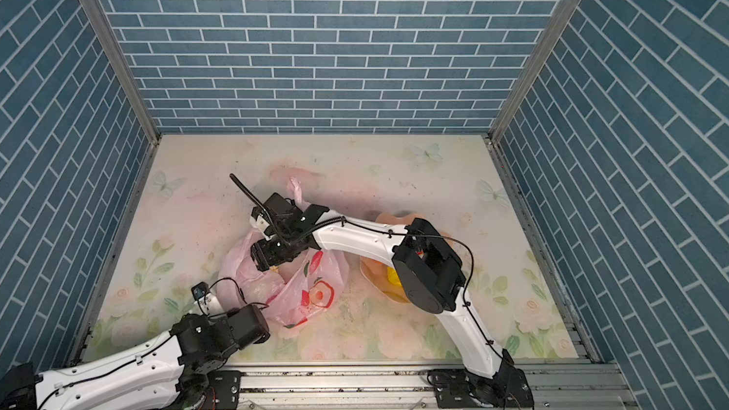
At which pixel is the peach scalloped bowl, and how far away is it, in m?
(376, 273), 0.890 m
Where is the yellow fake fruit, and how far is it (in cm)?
(393, 271), 54.5 cm
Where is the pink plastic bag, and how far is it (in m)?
(303, 289), 0.763 m
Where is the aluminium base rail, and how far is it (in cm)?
(343, 405), 74.5 cm
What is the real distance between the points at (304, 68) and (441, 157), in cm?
53.3
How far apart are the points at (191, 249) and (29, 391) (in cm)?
50.9
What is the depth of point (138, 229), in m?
1.00
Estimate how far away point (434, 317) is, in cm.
57.0
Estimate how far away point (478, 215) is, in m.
1.05
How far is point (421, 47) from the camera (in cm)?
101.5
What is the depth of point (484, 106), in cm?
118.3
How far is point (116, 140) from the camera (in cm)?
104.8
